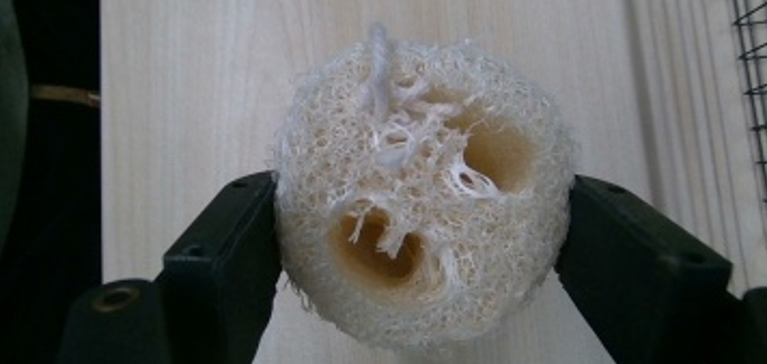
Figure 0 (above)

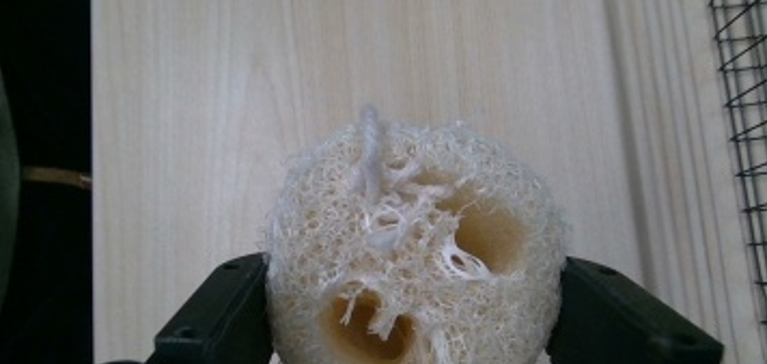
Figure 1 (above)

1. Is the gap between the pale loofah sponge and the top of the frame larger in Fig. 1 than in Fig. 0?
yes
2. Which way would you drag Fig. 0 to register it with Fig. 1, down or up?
down
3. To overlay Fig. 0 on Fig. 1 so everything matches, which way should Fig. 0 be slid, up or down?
down
